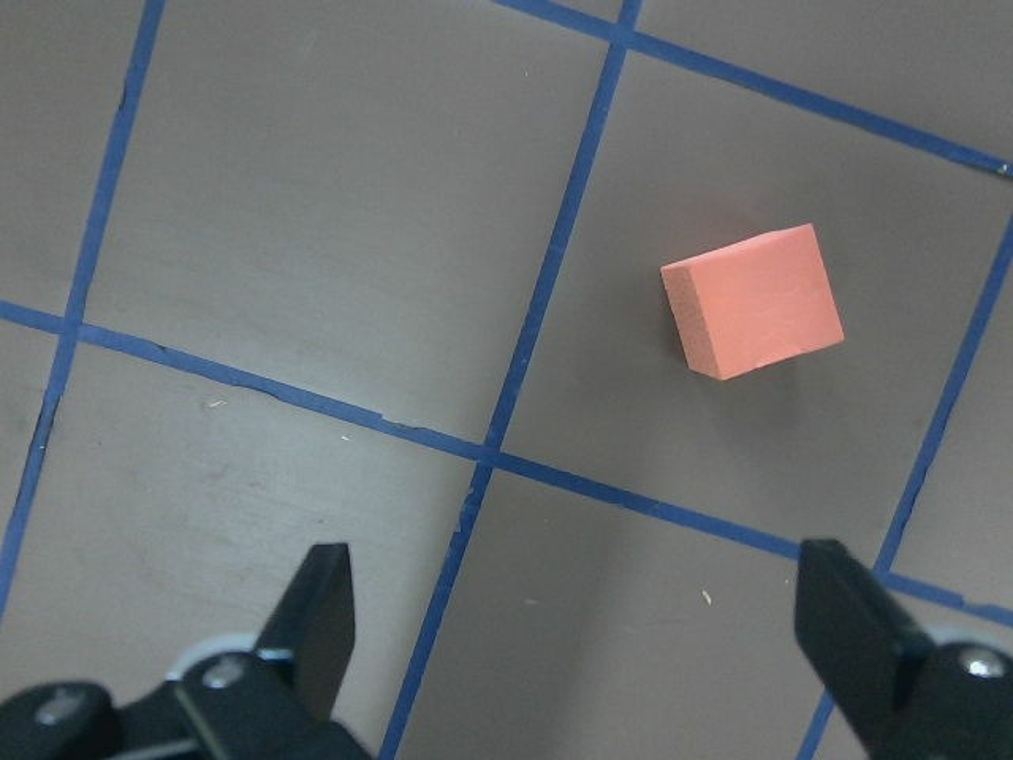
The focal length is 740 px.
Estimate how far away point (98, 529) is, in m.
0.418
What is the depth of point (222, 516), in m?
0.419
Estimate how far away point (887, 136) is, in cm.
40.6
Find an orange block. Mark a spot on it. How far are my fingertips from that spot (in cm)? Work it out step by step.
Where the fingertips would meet: at (572, 557), depth: about 15.9 cm
Orange block: at (751, 301), depth: about 35.5 cm
Forward = object depth - fingertip depth = 35.5 - 15.9 = 19.6 cm
Right of the fingertips: about 10.0 cm
Down from the fingertips: about -7.5 cm
Distance = sqrt(forward^2 + right^2 + down^2) = sqrt(19.6^2 + 10.0^2 + (-7.5)^2) = 23.2 cm
